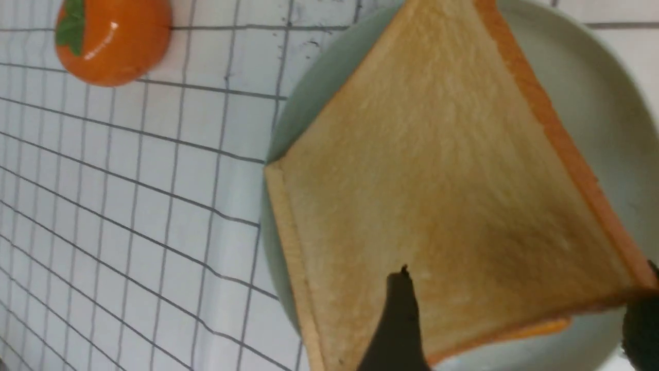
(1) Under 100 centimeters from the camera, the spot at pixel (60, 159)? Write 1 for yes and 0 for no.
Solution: 1
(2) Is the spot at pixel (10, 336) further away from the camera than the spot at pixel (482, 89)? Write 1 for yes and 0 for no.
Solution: 1
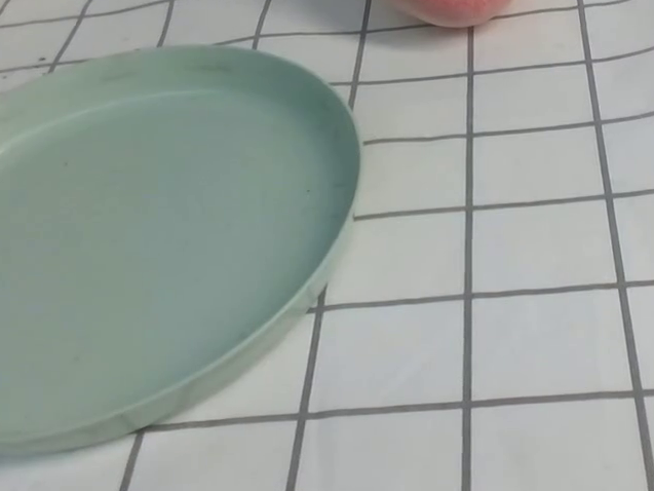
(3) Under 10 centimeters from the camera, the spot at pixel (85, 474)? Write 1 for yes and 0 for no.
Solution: 0
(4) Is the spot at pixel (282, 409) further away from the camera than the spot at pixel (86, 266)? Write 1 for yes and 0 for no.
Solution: 0
